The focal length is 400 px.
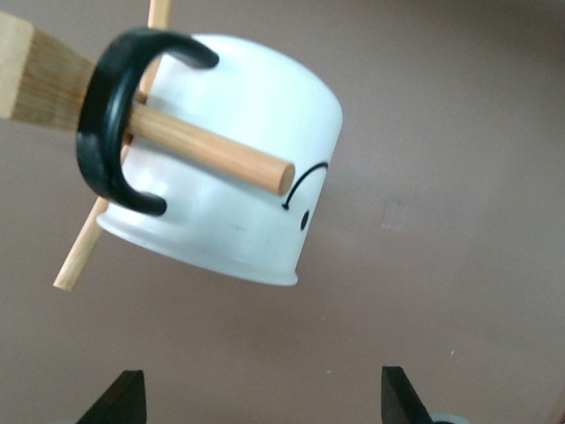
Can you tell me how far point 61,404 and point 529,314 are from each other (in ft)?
1.810

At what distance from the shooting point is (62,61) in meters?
0.118

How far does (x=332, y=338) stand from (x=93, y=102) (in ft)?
1.283

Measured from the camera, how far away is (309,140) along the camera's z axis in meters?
0.164

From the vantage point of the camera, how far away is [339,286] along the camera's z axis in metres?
0.447

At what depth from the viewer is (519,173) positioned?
0.434 metres

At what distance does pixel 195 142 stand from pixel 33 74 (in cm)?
4.5

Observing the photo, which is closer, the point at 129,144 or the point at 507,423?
the point at 129,144

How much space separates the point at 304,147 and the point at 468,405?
0.441m

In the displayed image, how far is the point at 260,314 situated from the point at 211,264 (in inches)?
12.45

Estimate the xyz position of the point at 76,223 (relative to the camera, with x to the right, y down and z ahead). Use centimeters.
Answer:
(-22.8, 1.3, 44.5)

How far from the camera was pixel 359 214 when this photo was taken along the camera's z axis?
0.440 metres

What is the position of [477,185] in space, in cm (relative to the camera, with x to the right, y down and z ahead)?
(21.4, -2.9, 43.6)

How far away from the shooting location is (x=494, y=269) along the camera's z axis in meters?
0.443

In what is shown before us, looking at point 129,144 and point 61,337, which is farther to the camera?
point 61,337

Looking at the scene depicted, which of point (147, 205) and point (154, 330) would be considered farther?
point (154, 330)

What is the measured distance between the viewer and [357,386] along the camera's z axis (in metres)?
0.455

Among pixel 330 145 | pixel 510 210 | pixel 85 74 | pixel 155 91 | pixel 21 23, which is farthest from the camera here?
pixel 510 210

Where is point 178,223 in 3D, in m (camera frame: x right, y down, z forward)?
(-0.038, 0.004, 0.149)

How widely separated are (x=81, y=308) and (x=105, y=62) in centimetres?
40.2

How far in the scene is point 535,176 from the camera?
43.4 centimetres

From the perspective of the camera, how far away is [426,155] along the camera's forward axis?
0.434 m

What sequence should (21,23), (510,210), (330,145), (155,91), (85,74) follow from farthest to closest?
(510,210)
(330,145)
(155,91)
(85,74)
(21,23)
